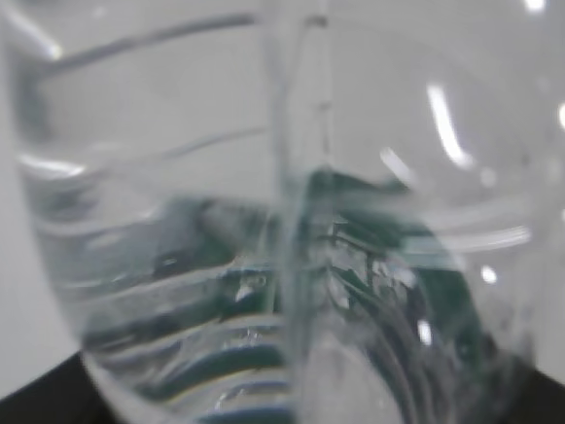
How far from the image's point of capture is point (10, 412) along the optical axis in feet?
0.219

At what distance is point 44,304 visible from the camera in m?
0.363

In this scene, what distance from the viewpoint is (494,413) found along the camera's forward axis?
6.6 cm

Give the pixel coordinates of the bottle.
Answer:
(286,219)

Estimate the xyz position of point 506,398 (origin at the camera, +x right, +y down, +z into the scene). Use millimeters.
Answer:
(32, 26, 69)

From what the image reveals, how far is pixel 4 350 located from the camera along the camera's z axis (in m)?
0.325

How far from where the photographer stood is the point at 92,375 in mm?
77

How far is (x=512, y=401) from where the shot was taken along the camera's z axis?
69 mm

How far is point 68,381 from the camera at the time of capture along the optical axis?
7.5 cm

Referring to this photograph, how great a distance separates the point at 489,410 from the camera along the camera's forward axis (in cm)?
6.8

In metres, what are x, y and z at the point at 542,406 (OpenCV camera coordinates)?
(0.036, 0.027, 0.067)
